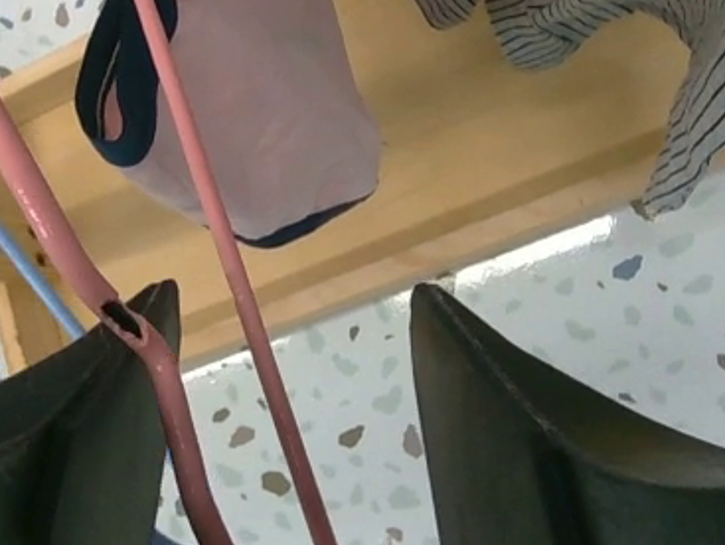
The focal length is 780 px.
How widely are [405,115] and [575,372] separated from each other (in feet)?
0.64

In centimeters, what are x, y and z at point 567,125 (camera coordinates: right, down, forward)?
(12.7, -9.2, 48.9)

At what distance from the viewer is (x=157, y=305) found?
0.13 metres

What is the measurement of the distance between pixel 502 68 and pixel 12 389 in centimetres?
45.3

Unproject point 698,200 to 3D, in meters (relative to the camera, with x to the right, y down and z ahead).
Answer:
(0.199, -0.044, 0.477)

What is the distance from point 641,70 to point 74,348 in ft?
1.47

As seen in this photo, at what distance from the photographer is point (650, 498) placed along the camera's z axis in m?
0.05

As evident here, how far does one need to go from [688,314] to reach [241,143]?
13.22 inches

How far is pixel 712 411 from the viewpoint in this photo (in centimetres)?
47.2

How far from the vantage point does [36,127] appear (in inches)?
22.69

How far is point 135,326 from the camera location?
0.11 m

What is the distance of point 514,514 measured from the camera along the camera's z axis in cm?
7.9

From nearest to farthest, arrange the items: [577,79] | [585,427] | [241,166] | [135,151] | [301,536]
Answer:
[585,427] < [135,151] < [241,166] < [577,79] < [301,536]

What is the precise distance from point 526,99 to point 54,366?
0.44m

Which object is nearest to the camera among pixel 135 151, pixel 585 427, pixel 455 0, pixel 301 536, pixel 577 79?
pixel 585 427

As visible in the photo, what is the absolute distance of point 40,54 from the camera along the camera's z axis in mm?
587

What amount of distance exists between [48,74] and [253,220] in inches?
13.70

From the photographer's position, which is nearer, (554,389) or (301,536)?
(554,389)

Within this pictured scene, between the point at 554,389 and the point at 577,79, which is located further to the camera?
the point at 577,79

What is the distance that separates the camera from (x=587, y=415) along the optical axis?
8.7 centimetres

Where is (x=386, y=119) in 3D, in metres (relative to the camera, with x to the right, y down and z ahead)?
(0.015, -0.102, 0.515)

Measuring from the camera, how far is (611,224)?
48.7 centimetres
